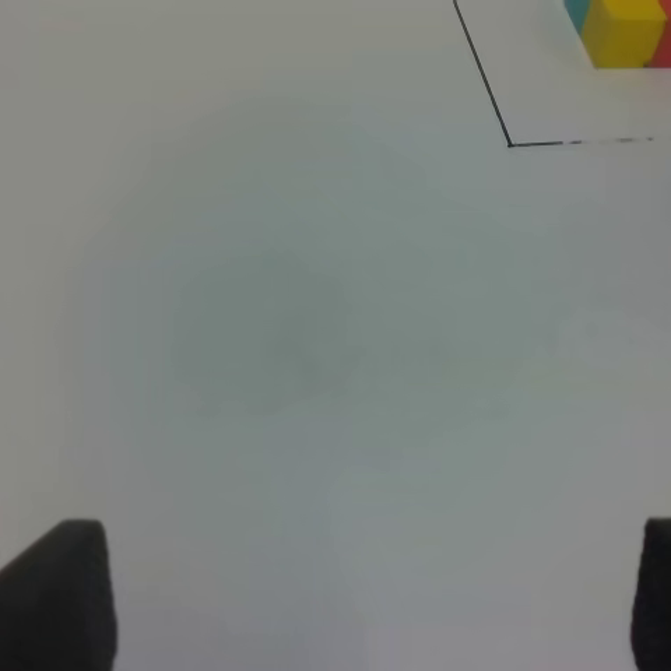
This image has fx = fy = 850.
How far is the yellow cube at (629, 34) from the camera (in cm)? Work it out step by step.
Actual span ≈ 5.2 cm
Endpoints: (582, 34), (661, 34)
Span in the image = 661 - 582 = 79 px
Distance from the camera = focal length * actual span / span in the image = 850 * 5.2 / 79 = 55.9 cm
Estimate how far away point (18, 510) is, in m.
0.36
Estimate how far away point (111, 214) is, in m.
0.47
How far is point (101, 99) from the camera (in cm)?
52.2
